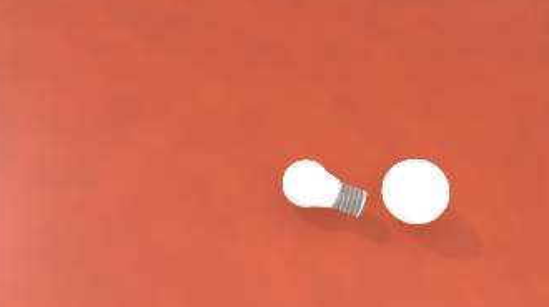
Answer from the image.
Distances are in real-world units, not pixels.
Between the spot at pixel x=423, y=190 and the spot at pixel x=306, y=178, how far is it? approx. 4 inches
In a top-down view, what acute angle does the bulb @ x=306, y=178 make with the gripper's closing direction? approx. 15 deg
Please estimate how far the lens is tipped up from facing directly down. approx. 39 deg
